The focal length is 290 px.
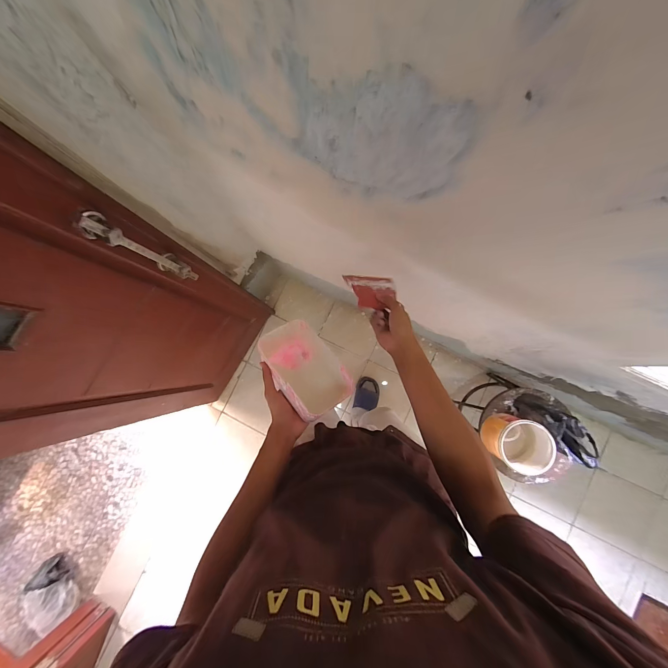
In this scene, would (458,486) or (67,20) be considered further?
(67,20)

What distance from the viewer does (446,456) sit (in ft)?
1.419

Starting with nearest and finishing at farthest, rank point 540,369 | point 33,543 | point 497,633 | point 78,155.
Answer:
1. point 497,633
2. point 78,155
3. point 540,369
4. point 33,543

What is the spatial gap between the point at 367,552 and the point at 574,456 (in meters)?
0.881

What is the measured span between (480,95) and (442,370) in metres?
1.368

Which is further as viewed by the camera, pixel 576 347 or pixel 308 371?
pixel 576 347

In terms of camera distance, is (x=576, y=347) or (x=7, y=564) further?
(x=7, y=564)

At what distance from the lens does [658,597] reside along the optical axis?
1342mm

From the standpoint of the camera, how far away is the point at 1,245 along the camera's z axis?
0.506 metres

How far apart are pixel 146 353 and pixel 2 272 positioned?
38.9 cm

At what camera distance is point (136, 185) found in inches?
26.71

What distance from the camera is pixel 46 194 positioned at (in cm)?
45.7

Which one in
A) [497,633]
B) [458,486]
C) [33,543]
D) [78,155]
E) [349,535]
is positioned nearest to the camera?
[497,633]

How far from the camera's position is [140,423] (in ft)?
5.364

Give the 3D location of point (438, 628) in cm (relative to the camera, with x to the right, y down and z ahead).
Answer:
(7.2, 20.3, 19.8)

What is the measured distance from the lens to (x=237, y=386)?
157.5 centimetres

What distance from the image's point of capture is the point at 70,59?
0.490 meters

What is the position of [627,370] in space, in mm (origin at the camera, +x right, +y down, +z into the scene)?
(739, 91, 724)

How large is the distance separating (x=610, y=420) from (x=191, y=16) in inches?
78.83

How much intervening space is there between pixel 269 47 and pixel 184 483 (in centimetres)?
189.5

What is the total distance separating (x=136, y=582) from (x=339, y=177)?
7.000ft

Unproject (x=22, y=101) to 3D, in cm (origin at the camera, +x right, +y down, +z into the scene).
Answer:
(-49.9, -37.4, 46.1)

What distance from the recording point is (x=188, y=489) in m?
1.612
